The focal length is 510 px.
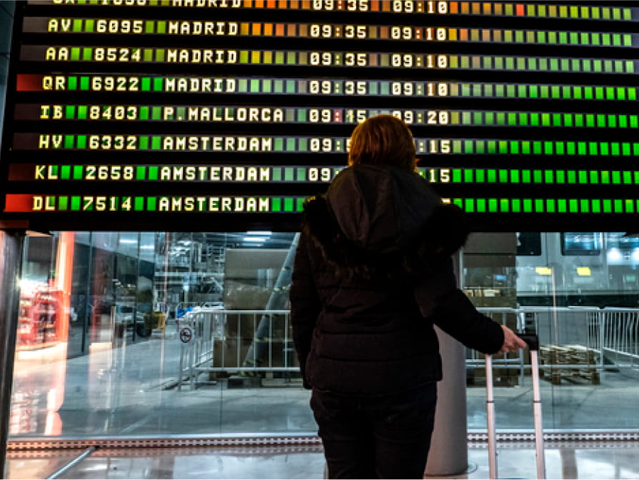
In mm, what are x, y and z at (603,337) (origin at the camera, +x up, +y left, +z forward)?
(-1027, -2987, 5256)

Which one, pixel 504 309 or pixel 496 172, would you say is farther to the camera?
pixel 504 309

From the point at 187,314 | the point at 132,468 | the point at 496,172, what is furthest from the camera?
the point at 187,314

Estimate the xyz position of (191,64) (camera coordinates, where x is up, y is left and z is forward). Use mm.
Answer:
(992, 725, 2969)

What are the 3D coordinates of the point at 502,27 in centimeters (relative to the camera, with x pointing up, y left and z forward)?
(128, -110, 303)

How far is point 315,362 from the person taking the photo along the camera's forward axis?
1459 millimetres

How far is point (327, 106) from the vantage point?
2944mm

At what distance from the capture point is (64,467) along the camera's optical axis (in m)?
4.13

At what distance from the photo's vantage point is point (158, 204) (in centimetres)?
285

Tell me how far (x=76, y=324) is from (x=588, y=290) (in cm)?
522

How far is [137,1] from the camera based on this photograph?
3049 mm

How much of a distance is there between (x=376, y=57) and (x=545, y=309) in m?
3.58

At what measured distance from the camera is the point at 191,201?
2.86 meters

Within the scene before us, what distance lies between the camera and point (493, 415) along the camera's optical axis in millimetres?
2305

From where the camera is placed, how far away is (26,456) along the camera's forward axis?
4.53 meters

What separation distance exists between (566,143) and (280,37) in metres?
1.77

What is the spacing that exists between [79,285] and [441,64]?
4094 millimetres

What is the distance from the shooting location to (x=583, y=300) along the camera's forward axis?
5.26 m

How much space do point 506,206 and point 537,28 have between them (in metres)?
1.14

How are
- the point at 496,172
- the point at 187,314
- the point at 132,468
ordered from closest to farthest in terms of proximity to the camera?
the point at 496,172, the point at 132,468, the point at 187,314

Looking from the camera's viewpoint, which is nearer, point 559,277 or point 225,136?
point 225,136

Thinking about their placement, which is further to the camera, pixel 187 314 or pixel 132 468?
pixel 187 314

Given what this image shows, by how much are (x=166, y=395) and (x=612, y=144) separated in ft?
14.8
